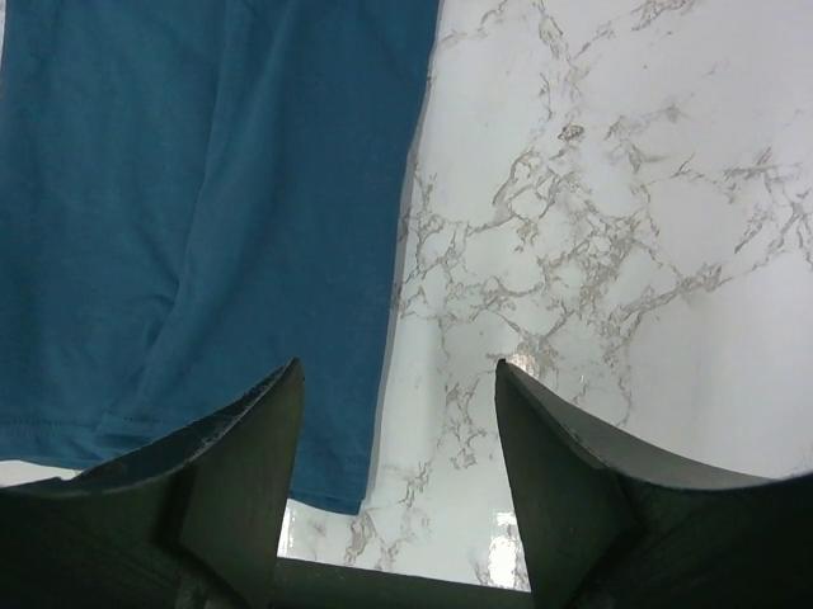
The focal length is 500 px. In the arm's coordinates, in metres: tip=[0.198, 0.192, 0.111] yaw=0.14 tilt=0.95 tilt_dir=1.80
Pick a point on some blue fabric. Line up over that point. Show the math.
Blue fabric: pixel (205, 152)
Going straight down, the gripper lands at: (424, 362)
Error right in the image ≈ -0.112 m
Error up in the image ≈ 0.110 m
Image right, in the arm's axes = (cos(yaw), sin(yaw)) = (cos(0.14), sin(0.14)) = (0.990, 0.140)
Image up, in the arm's axes = (-sin(yaw), cos(yaw)) = (-0.140, 0.990)
Move = error right * image right + error up * image up = -0.112 * (0.990, 0.140) + 0.110 * (-0.140, 0.990) = (-0.126, 0.093) m
Goal = tip + move = (0.198, 0.192) + (-0.126, 0.093) = (0.072, 0.285) m
Distance to move = sqrt((-0.126)^2 + 0.093^2) = 0.157 m
Lined up to begin with (within 0.02 m)? 0.157 >= 0.02, so no
